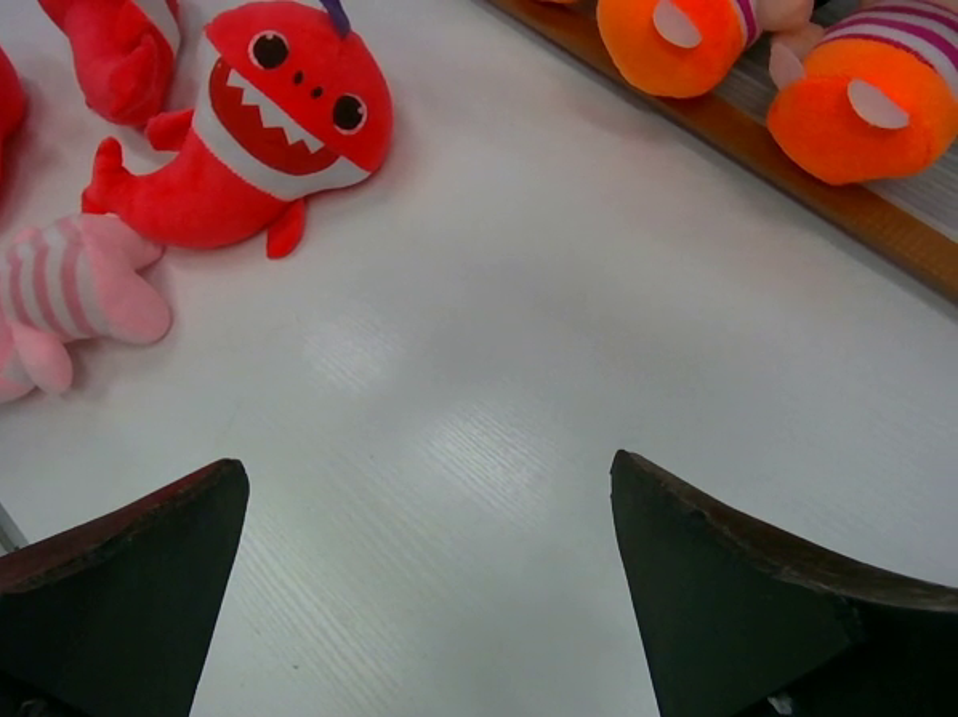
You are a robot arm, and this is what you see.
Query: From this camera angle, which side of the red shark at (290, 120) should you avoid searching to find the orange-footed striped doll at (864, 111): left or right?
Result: left
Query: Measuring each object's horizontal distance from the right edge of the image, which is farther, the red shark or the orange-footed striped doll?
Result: the red shark
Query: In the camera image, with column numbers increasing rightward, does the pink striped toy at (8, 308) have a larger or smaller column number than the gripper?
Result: smaller
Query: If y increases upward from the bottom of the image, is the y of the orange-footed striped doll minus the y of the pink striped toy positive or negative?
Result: positive
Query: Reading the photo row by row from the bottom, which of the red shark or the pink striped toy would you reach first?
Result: the pink striped toy
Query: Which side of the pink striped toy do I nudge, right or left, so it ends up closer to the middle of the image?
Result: left
